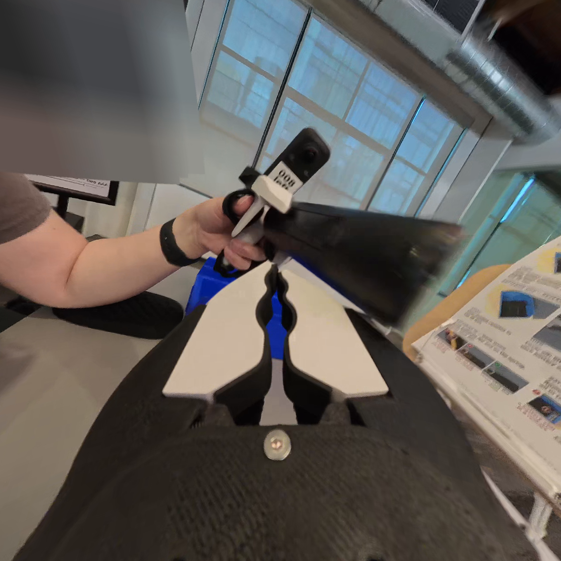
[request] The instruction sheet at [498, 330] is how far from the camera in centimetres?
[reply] 35
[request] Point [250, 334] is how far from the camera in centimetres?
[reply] 8
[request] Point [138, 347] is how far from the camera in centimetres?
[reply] 36
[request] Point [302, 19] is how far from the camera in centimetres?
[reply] 231
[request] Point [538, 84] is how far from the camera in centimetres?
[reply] 253
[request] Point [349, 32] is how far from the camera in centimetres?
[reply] 236
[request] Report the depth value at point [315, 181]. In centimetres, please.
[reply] 290
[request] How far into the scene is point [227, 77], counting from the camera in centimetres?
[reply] 238
